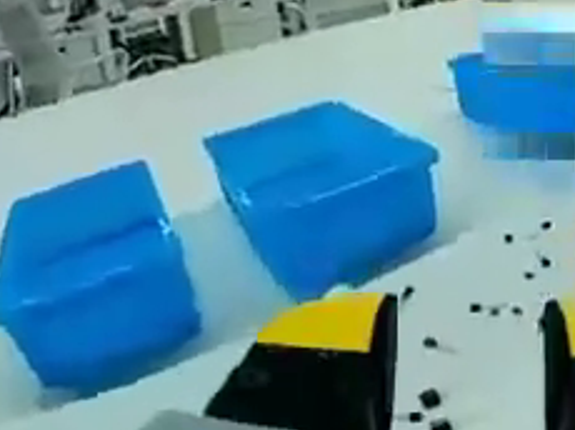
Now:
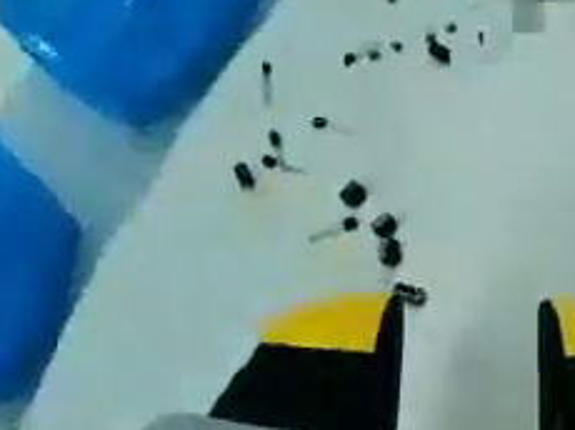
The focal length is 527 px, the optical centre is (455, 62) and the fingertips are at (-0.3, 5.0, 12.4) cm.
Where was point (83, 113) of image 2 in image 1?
[252, 260]
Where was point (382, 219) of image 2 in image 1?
[440, 422]
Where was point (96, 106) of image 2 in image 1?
[264, 260]
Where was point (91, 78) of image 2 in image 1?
[268, 236]
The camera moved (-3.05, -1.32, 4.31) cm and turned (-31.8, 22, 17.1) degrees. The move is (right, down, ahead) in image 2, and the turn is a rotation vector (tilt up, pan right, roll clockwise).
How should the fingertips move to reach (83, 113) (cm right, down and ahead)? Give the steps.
Match in image 1: (252, 260)
Lens distortion: too large to triangulate
Depth: about 23.5 cm
Right of the camera: about -20.4 cm
Down from the camera: about 2.8 cm
From the fingertips = (right, down, depth) - fingertips = (-20.4, 2.8, 23.5) - (-0.3, 5.0, 12.4) = (-20.1, -2.2, 11.1) cm
Is that point where the fingertips would close? no
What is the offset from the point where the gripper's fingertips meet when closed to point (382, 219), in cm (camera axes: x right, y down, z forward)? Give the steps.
Match in image 1: (440, 422)
Lens distortion: too large to triangulate
Depth: about 17.3 cm
Right of the camera: about -2.5 cm
Down from the camera: about 5.4 cm
From the fingertips = (right, down, depth) - fingertips = (-2.5, 5.4, 17.3) - (-0.3, 5.0, 12.4) = (-2.2, 0.4, 4.9) cm
Is that point where the fingertips would close? no
